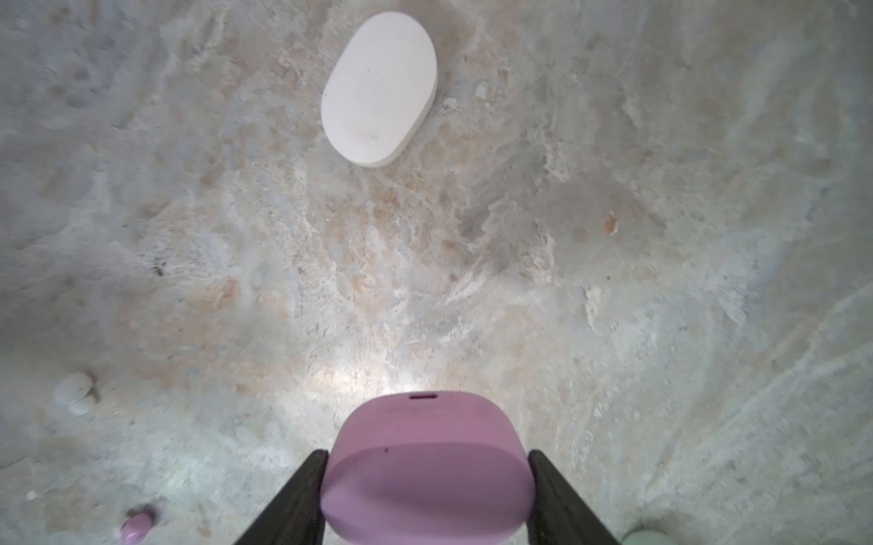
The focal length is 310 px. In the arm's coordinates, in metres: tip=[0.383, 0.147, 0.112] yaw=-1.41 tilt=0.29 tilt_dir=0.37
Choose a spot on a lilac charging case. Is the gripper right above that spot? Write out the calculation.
Lilac charging case: pixel (428, 466)
Spot straight below the gripper: (424, 463)
Error right in the picture ≈ 0.001 m
Error up in the picture ≈ 0.013 m
Picture right, in the arm's axes = (cos(yaw), sin(yaw)) = (cos(-1.41), sin(-1.41)) = (0.160, -0.987)
Picture up, in the arm's axes = (-sin(yaw), cos(yaw)) = (0.987, 0.160)
Move = error right * picture right + error up * picture up = 0.001 * (0.160, -0.987) + 0.013 * (0.987, 0.160) = (0.013, 0.001) m
New position = tip + move = (0.383, 0.147) + (0.013, 0.001) = (0.396, 0.148) m
Distance to move = sqrt(0.013^2 + 0.001^2) = 0.013 m
Lined up (within 0.02 m)? 0.013 < 0.02, so yes
